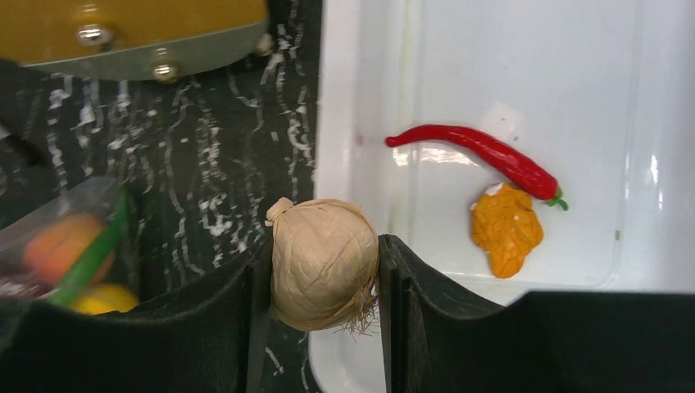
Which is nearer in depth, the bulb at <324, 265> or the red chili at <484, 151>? bulb
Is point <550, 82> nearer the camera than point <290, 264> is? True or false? false
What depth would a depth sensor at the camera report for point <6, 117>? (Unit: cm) 40.9
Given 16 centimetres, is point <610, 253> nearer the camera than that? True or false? false
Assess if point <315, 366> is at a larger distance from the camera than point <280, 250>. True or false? true
